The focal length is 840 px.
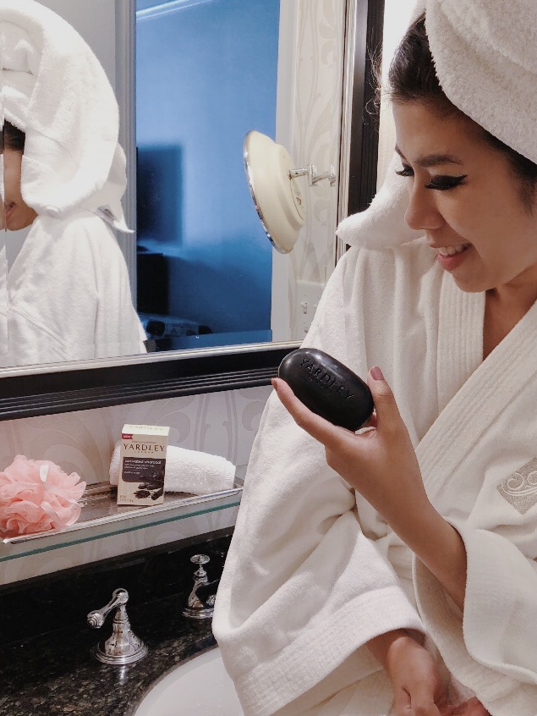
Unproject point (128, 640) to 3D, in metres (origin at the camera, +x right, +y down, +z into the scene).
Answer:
(-0.21, 0.42, 1.26)

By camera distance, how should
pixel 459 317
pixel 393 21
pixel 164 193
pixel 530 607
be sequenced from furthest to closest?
pixel 393 21, pixel 164 193, pixel 459 317, pixel 530 607

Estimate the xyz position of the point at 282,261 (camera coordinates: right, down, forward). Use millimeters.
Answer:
(24, -165, 1440)

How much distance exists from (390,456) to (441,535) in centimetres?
10

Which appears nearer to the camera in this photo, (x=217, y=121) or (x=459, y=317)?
(x=459, y=317)

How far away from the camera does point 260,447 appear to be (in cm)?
105

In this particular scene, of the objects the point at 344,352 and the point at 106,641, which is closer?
the point at 344,352

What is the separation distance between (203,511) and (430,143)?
26.6 inches

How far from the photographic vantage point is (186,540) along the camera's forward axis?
56.4 inches

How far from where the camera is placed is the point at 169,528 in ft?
4.72

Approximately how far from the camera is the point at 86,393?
1221 mm

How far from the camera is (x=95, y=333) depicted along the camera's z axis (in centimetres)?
123

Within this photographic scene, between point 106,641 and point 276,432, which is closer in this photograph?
point 276,432

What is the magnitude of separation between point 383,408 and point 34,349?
1.85 feet

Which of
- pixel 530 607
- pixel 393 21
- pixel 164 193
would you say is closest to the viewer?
pixel 530 607

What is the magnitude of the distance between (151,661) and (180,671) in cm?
5

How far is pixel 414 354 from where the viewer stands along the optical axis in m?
1.06

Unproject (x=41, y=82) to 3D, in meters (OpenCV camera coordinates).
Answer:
(-0.30, -0.36, 1.12)

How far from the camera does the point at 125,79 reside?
1.20 meters

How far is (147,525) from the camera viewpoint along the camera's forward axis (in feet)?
4.03

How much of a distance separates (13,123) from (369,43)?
2.29ft

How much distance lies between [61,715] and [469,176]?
858 mm

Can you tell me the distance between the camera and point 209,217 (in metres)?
1.32
